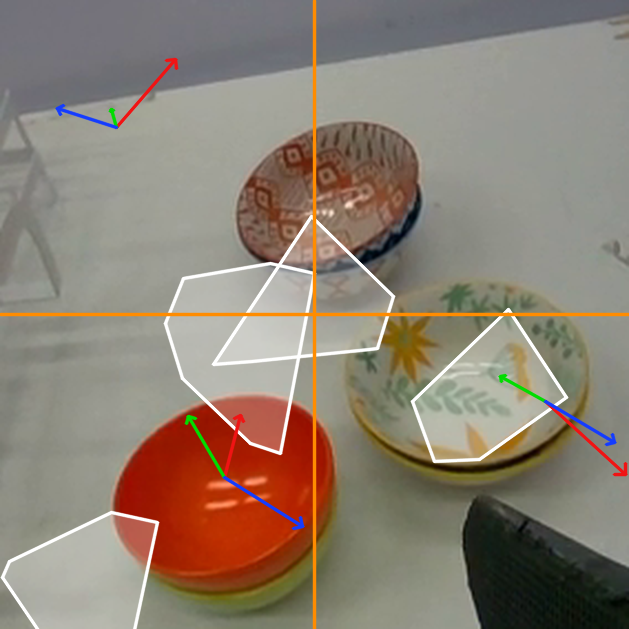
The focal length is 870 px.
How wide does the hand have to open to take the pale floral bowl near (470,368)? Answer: 12.0 cm.
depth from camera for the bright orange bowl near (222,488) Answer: 46.1 cm.
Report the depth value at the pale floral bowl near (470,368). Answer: 49.6 cm.
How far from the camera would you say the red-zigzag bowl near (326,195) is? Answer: 59.1 cm.
